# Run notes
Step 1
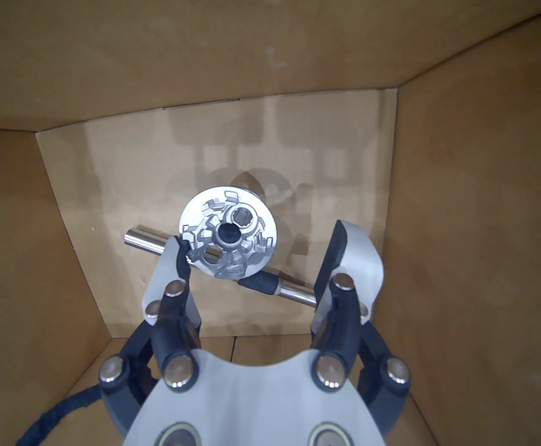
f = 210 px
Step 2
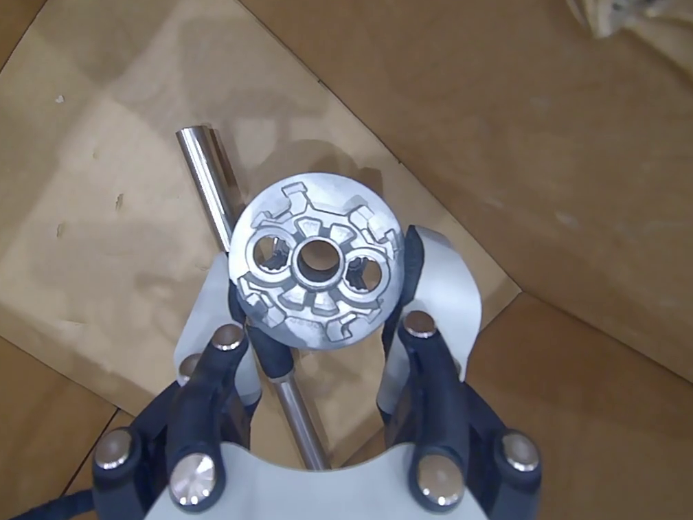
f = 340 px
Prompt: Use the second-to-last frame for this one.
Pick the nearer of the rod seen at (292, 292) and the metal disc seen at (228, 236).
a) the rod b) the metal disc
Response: b) the metal disc

